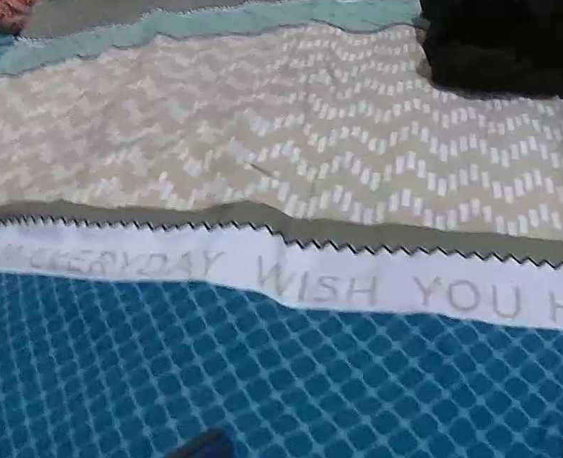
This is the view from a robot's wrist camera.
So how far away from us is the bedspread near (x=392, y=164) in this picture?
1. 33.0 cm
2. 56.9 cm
1.
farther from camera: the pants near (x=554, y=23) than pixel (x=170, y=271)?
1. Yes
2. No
1.
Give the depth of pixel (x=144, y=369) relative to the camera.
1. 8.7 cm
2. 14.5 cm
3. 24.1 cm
3.
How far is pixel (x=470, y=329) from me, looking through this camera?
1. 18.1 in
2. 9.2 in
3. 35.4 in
2.
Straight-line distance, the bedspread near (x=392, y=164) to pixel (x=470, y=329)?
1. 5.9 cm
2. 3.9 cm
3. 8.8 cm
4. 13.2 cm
4.
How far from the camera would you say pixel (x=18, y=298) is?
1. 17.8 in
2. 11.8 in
2.
